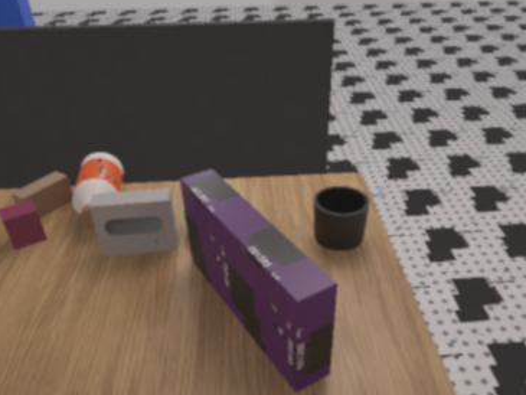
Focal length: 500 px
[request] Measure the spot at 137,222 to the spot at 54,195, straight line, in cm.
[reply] 15 centimeters
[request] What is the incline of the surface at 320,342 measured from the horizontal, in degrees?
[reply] 90°
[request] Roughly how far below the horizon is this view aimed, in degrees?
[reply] 32°
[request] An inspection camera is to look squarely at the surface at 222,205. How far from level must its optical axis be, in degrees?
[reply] 90°
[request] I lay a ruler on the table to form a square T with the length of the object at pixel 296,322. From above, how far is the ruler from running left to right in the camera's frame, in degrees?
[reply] 30°
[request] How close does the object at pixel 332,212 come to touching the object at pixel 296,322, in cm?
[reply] 11 centimeters
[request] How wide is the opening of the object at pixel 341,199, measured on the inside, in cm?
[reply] 6 centimeters
